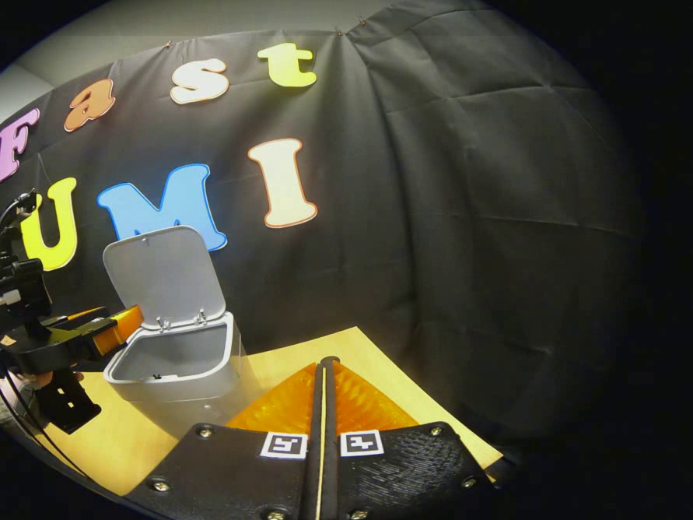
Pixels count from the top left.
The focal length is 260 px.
<question>How far back from the lens is the spot at [439, 255] in cm? No need to be exact.</question>
<answer>About 75 cm from the camera.</answer>
<question>How far does the camera sit from the spot at [407, 267] in cm? No need to be exact.</question>
<answer>About 90 cm from the camera.</answer>
<question>Which one is more distant from the lens: the spot at [305, 101] or the spot at [454, 324]?</question>
<answer>Looks like the spot at [454, 324].</answer>
<question>Can you estimate how far the spot at [440, 310] is from the spot at [439, 255] in cm? No need to be exact.</question>
<answer>Around 22 cm.</answer>
<question>Looking at this photo, what's the depth of the spot at [326, 175] in cm? No need to be exact.</question>
<answer>Estimated at 73 cm.</answer>
<question>how far away is the spot at [440, 310] from the camera in this shot
Report lengths in cm. No need to be exact.</question>
<answer>79 cm or so.</answer>
